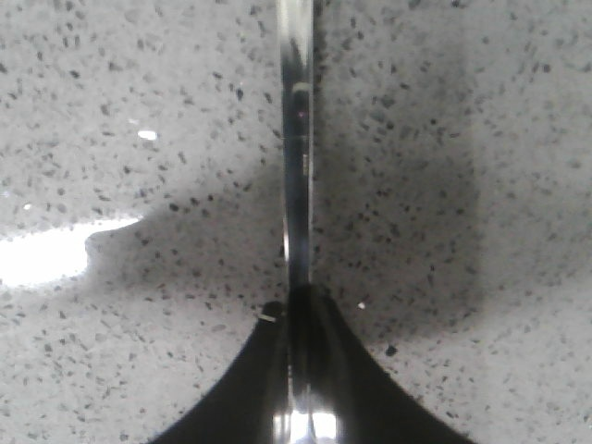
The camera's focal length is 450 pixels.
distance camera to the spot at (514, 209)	4.9 in.
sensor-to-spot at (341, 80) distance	4.4 in.
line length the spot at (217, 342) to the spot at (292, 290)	1.0 in.
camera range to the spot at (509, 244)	5.0 in.
